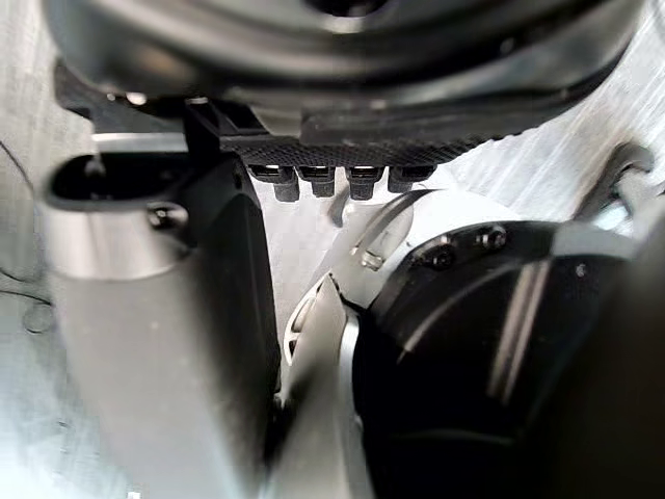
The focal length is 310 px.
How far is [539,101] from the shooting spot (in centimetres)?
5.0

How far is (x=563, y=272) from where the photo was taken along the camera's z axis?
0.251 feet

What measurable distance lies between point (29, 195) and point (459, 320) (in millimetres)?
1068

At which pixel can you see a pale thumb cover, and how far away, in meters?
(145, 311), 0.042 meters

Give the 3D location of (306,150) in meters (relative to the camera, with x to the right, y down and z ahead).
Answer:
(-0.009, -0.027, 0.082)

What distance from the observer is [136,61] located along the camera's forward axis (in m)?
0.04

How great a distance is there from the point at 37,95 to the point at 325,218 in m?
0.70

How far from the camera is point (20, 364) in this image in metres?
0.96

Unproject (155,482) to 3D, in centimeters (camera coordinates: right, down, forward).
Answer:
(-3.0, 3.8, 5.1)

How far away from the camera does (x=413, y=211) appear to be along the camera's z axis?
0.371 ft

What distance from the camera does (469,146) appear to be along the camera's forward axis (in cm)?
7.9

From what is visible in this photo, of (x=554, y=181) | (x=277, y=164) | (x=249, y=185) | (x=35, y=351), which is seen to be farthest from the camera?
(x=35, y=351)

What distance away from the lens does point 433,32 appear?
0.04 metres

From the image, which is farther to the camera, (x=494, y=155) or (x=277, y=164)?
(x=494, y=155)

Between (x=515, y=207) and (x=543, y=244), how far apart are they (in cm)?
58.9

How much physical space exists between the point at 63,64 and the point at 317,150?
51 millimetres

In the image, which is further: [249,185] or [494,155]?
[494,155]

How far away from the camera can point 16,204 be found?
2.569 feet
